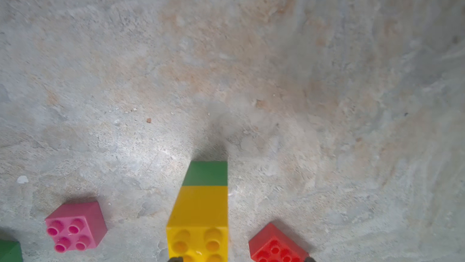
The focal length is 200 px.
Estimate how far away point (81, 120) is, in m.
0.156
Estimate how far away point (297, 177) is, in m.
0.188
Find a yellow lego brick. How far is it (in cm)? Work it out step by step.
Location: (197, 228)
Edge pixels: (166, 231), (227, 231)
Size in the image = 227 - 166 = 61 px
Physical size ≈ 3.1 cm
Depth = focal length * physical size / size in the image = 200 * 3.1 / 61 = 10.2 cm
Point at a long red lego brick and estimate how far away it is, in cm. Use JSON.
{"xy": [276, 251], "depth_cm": 19.0}
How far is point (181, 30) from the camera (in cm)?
14.1
